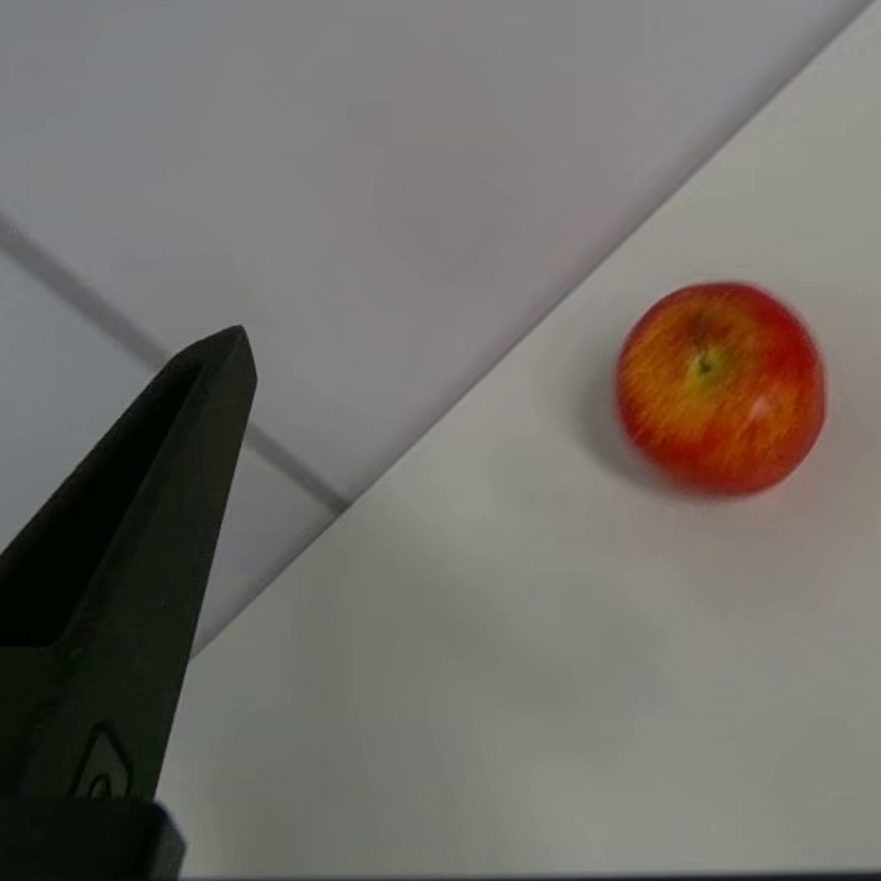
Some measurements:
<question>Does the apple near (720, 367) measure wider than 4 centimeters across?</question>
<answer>Yes.</answer>
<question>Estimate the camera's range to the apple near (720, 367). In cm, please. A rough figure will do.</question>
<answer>About 33 centimeters.</answer>
